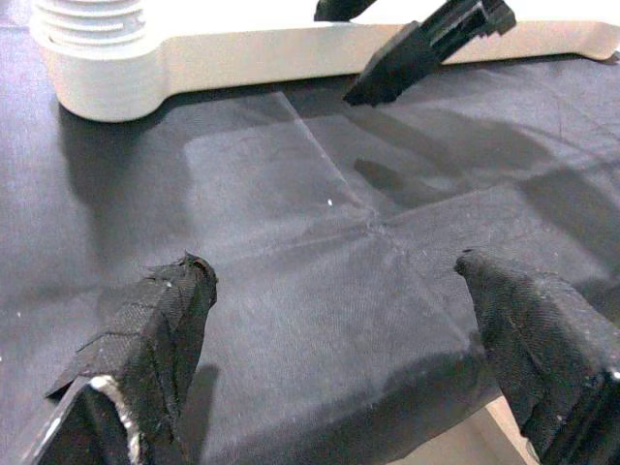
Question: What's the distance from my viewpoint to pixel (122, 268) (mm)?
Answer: 158

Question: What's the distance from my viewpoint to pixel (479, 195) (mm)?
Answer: 241

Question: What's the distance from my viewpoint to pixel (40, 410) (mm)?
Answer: 56

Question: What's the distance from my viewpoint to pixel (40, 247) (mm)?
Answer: 156

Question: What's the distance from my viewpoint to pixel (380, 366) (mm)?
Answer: 157

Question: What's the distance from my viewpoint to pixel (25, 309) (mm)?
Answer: 139

